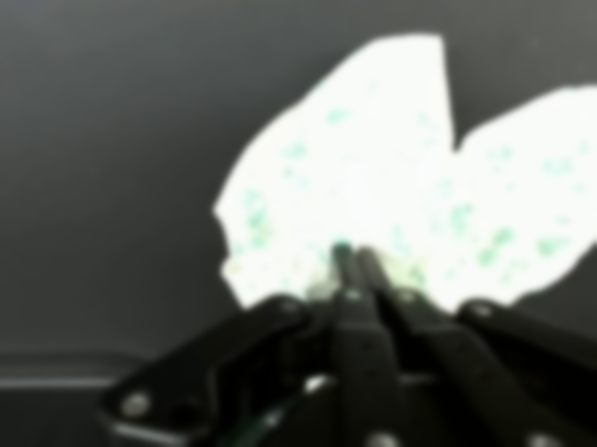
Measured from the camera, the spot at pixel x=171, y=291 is 311 millimetres away.
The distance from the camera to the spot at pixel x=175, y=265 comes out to 301 millimetres.
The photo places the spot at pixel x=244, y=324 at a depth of 111 millimetres.
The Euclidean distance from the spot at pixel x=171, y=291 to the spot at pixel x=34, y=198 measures 105 millimetres.
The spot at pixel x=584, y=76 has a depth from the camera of 248 millimetres.
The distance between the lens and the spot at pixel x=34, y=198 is 277 millimetres.
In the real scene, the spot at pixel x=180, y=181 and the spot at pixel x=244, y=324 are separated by 179 millimetres, point to point.
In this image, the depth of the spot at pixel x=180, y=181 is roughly 273 millimetres.
